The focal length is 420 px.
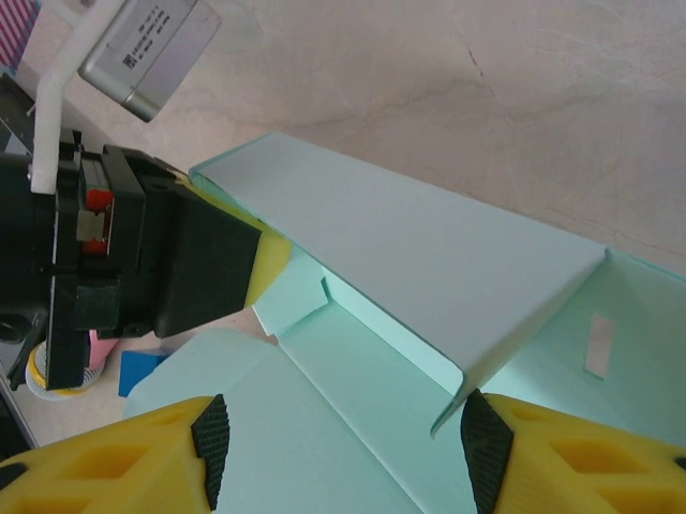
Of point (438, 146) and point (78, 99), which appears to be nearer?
point (438, 146)

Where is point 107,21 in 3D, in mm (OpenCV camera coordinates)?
(-64, -66, 116)

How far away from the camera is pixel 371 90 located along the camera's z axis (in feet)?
0.846

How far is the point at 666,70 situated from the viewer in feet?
0.608

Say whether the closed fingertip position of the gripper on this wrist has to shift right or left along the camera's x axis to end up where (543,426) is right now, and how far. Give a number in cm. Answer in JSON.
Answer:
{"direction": "right", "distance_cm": 3.4}

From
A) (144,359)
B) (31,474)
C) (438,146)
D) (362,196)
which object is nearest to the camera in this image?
(31,474)

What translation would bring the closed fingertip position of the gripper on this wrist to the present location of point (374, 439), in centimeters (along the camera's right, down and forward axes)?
(1.4, 4.1, 8.4)

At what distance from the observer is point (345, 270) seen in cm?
10.4

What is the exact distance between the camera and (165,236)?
15.6 centimetres

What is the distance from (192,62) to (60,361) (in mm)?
101

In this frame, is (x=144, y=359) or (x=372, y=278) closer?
(x=372, y=278)

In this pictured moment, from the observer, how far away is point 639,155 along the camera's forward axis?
0.612 feet

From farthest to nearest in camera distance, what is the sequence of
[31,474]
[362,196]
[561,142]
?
[561,142], [362,196], [31,474]

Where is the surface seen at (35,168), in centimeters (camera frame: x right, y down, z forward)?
(-9.0, -2.7, 12.4)

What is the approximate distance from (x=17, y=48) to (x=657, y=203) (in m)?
0.656

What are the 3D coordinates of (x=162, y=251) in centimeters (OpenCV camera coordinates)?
(-6.6, -0.3, 15.8)

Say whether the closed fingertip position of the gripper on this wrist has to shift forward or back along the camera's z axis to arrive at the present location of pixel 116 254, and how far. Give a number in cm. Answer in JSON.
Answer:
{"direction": "forward", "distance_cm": 3.3}

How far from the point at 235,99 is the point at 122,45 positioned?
0.205 metres

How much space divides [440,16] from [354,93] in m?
0.065

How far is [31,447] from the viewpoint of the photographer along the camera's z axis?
0.395m

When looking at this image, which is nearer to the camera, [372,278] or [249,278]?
[372,278]

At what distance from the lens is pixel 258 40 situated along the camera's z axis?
0.309 metres

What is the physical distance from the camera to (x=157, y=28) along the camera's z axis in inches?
4.79

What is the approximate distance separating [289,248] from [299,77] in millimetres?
145

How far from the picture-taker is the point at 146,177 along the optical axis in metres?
0.157

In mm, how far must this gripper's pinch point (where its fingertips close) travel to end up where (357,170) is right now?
84

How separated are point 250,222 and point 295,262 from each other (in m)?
0.045
